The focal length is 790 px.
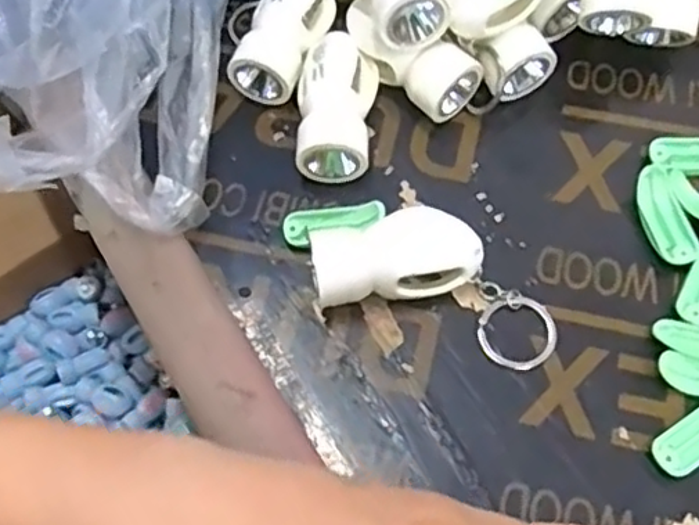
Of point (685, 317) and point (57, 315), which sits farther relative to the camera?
point (57, 315)

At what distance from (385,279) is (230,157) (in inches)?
3.89

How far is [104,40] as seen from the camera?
251mm

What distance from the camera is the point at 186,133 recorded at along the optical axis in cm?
32.2

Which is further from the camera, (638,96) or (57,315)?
(57,315)

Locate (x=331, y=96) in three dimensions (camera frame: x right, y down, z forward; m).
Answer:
(-0.008, -0.070, 0.332)

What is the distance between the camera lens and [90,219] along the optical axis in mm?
327

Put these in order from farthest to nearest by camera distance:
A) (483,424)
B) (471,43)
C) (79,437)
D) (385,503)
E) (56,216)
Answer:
(56,216) → (471,43) → (483,424) → (79,437) → (385,503)

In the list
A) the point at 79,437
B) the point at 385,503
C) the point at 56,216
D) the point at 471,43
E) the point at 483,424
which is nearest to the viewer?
the point at 385,503

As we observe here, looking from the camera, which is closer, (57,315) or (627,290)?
(627,290)

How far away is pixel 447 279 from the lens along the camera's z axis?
30.6 centimetres

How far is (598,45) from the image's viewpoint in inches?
14.67

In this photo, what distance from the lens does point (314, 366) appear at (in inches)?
12.09

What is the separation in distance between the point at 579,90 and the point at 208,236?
0.180 meters

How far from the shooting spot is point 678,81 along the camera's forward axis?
1.197 ft

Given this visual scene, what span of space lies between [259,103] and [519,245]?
0.132 m

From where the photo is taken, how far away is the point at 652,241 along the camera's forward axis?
1.066 feet

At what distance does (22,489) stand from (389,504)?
119mm

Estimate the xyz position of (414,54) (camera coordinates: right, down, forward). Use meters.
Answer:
(0.027, -0.088, 0.338)

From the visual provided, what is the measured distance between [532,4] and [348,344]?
0.525 feet

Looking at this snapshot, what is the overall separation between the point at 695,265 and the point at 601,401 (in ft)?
0.223

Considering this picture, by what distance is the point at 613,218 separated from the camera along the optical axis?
336mm

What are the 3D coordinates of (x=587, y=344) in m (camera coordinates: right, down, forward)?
(0.093, 0.032, 0.312)
